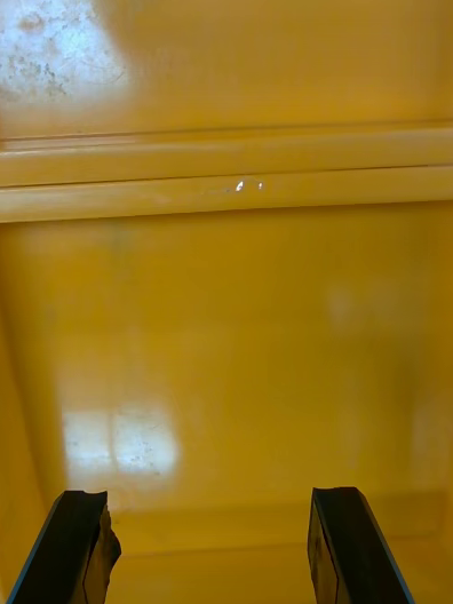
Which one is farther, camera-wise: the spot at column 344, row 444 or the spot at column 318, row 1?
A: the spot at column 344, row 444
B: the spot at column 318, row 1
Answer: A
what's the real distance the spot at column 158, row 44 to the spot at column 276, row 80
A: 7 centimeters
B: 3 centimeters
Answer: A
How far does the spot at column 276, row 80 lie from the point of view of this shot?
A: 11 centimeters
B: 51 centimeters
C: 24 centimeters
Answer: C
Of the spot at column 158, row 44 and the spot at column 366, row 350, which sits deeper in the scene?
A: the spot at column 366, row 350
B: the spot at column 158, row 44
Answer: A
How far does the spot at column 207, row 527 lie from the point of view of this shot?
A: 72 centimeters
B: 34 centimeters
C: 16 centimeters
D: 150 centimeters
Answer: B
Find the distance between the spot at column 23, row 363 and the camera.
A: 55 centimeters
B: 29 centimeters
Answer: B
